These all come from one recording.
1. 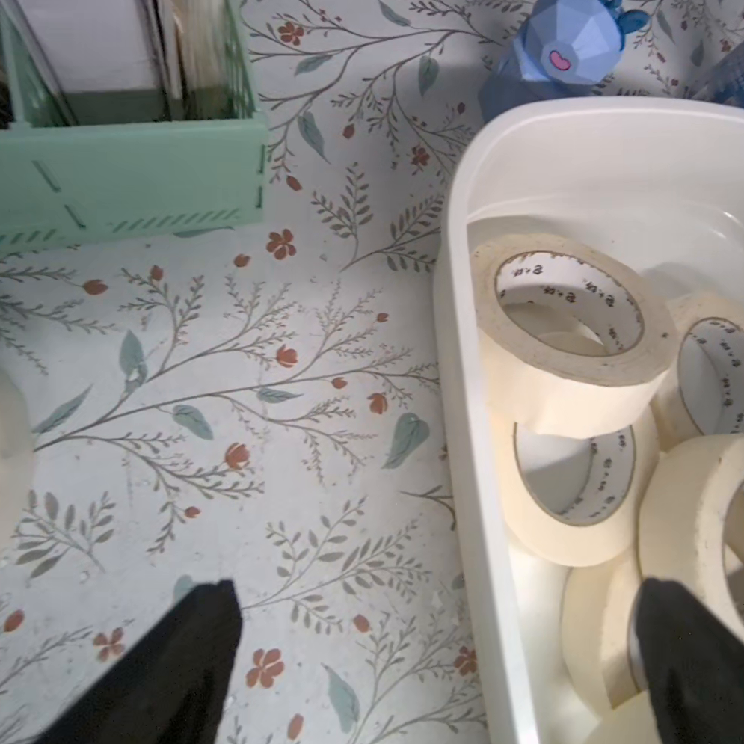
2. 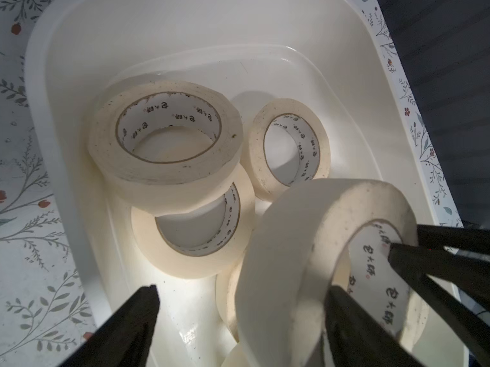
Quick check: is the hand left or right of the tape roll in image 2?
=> right
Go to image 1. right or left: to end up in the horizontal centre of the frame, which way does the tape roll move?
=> left
